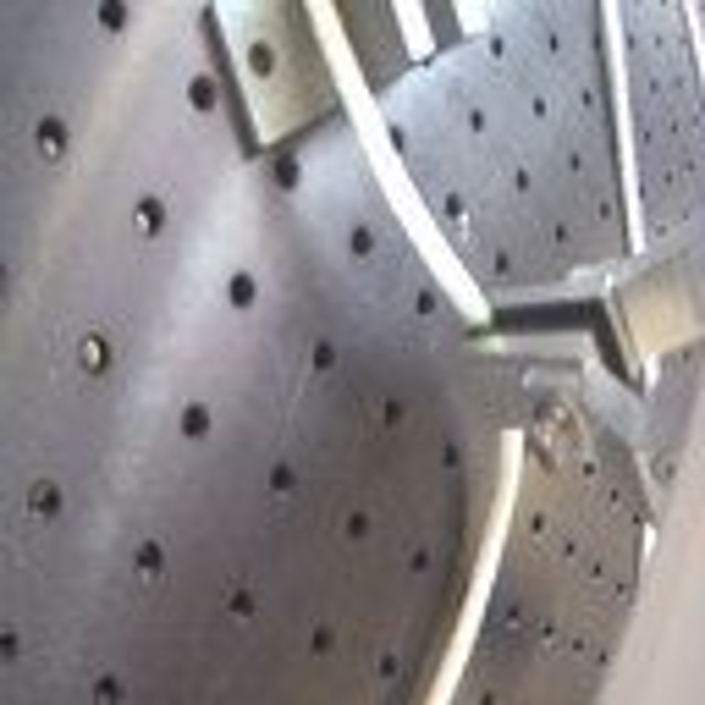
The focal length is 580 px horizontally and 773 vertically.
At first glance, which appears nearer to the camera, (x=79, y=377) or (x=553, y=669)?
(x=79, y=377)

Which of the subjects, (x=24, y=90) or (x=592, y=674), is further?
(x=592, y=674)

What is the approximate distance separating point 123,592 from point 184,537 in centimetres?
1.7

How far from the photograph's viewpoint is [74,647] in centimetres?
10.7

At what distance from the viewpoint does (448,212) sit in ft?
0.557

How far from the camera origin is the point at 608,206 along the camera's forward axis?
8.69 inches

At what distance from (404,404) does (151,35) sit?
0.096 meters

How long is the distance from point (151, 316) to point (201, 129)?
33mm

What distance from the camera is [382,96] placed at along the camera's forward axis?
15.1cm

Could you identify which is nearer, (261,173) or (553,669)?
(261,173)

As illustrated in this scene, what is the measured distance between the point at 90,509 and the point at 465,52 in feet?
0.469

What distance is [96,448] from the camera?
11.0 centimetres

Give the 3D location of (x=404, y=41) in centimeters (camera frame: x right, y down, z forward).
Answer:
(1.0, -5.2, 12.0)

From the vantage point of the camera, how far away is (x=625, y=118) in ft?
0.726

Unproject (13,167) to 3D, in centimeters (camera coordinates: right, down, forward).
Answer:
(-6.8, -2.8, 9.8)

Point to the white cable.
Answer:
(498,553)

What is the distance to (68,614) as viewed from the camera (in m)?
0.107

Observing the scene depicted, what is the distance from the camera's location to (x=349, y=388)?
147mm
